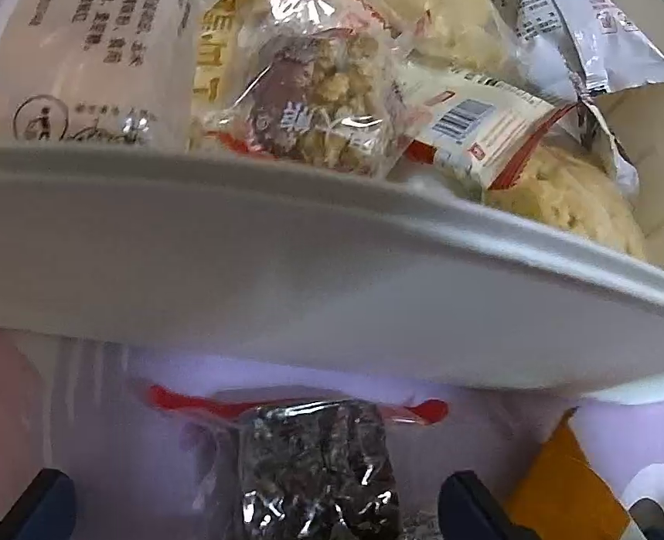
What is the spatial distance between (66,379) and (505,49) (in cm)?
19.4

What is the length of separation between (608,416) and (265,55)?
161mm

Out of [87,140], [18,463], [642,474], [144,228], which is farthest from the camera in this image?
[642,474]

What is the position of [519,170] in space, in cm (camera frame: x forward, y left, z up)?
(13.4, -5.7, 3.1)

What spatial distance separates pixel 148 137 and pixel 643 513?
0.192m

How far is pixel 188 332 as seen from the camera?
93mm

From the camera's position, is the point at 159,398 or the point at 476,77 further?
the point at 476,77

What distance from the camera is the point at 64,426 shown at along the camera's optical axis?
0.099 metres

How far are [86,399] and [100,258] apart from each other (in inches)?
2.53

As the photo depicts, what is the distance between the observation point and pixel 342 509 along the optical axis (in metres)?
0.105

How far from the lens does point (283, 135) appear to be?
0.373 ft

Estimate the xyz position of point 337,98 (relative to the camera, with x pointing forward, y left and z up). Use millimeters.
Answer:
(117, -3, 44)

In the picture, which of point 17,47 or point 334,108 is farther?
point 334,108

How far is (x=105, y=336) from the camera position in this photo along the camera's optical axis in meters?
0.102

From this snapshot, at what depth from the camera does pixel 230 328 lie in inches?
3.46

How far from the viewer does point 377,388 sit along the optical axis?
0.124m

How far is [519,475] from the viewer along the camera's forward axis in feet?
0.409

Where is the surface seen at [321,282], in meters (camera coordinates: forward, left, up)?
(0.062, 0.001, -0.002)

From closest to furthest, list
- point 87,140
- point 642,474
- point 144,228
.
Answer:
point 144,228 → point 87,140 → point 642,474

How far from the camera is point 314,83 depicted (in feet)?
0.390

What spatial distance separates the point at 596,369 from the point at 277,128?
96mm

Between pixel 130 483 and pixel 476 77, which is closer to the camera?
pixel 130 483
